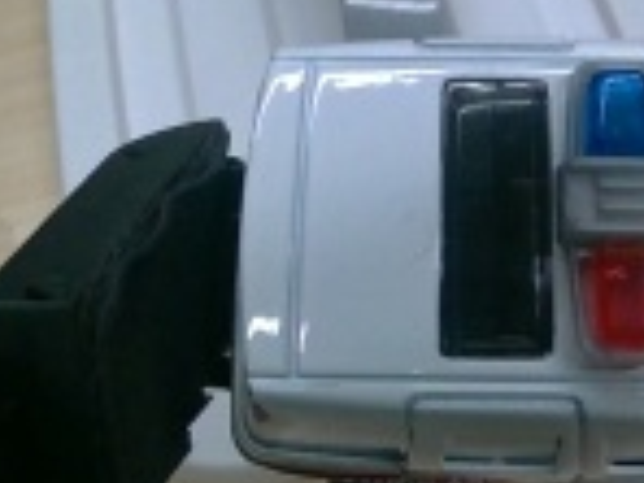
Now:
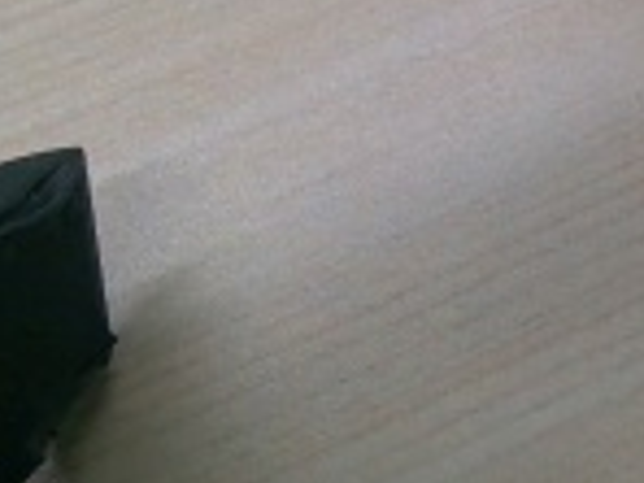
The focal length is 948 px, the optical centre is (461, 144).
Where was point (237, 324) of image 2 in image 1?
out of view
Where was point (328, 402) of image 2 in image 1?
out of view
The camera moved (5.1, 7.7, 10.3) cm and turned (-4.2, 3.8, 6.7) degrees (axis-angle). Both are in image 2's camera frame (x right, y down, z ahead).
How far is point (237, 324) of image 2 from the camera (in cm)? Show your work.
In image 1: out of view, so can't triangulate
Depth: about 10.1 cm
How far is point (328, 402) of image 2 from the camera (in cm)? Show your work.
In image 1: out of view, so can't triangulate
Depth: about 9.7 cm
